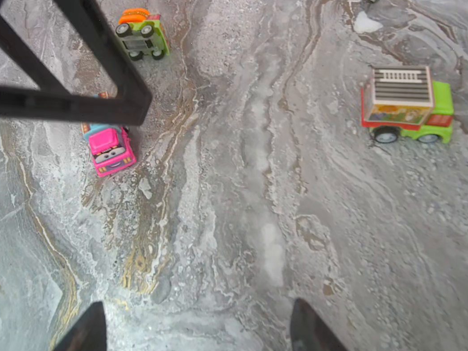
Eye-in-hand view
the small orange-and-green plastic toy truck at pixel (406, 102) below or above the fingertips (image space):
Above.
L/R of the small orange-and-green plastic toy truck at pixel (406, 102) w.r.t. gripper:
Right.
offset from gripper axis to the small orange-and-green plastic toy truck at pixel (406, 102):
Right: 114 mm and up: 35 mm.
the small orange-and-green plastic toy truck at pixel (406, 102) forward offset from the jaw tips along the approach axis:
95 mm.
